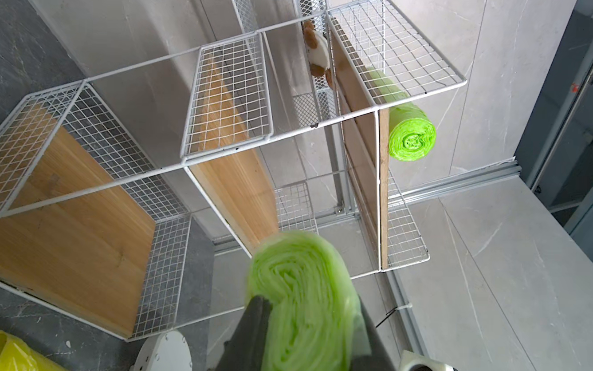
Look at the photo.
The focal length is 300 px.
How far into the scene is point column 130, row 341, counting from the camera?
Answer: 19.2 in
Between point column 135, row 52 and point column 567, row 367, which is at greater depth?
Answer: point column 567, row 367
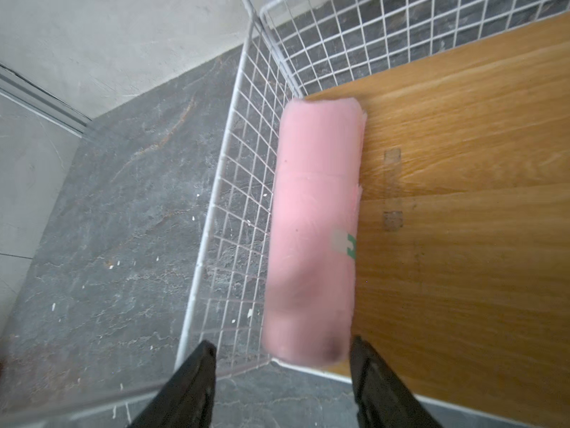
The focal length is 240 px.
How far into the scene is point column 106, row 348, counting from the camera?
Answer: 9.7 in
Between point column 477, row 125 and point column 39, row 53, which is at greater depth?
Answer: point column 39, row 53
